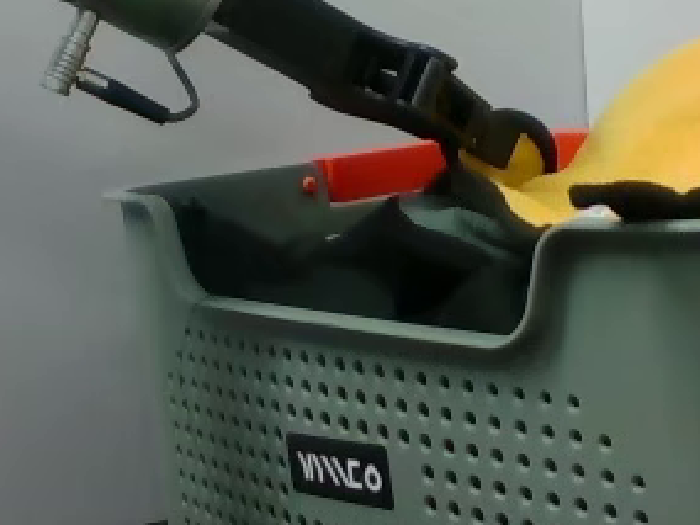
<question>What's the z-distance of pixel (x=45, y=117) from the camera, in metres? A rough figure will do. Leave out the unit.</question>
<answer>0.77</answer>
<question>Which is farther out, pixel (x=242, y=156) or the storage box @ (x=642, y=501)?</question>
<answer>pixel (x=242, y=156)</answer>
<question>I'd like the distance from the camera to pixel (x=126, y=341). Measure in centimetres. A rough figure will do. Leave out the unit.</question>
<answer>80</answer>
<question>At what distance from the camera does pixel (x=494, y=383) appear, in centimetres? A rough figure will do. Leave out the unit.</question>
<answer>45</answer>
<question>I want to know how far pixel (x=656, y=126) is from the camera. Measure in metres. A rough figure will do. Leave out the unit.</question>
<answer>0.55</answer>
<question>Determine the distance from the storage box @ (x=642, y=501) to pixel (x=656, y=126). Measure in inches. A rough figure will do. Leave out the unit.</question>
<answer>7</answer>
